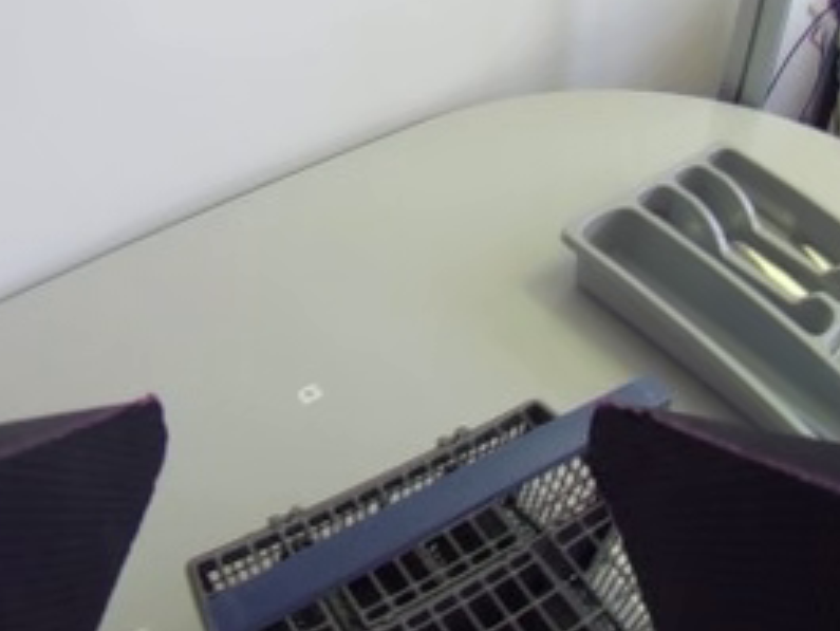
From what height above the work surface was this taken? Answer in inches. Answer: 17.4 inches
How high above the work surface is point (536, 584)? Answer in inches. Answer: 4.7 inches
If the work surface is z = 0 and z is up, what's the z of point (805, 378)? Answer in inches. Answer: 0.8 inches
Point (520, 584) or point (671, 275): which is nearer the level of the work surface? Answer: Point (671, 275)
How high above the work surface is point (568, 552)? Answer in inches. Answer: 4.8 inches
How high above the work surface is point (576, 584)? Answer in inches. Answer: 4.6 inches
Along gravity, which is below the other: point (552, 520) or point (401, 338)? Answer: Point (401, 338)
